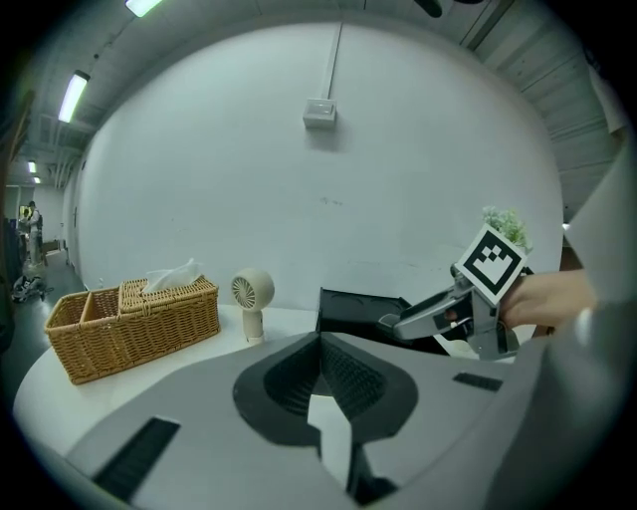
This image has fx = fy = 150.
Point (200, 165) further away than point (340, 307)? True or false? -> true
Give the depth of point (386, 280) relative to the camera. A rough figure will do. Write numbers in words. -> four hundred sixteen millimetres
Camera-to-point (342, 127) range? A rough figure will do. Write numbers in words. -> three hundred sixty-one millimetres
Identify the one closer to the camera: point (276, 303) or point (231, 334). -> point (231, 334)
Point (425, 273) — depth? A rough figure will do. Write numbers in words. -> four hundred six millimetres
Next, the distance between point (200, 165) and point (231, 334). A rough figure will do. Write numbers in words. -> five hundred fifty-five millimetres
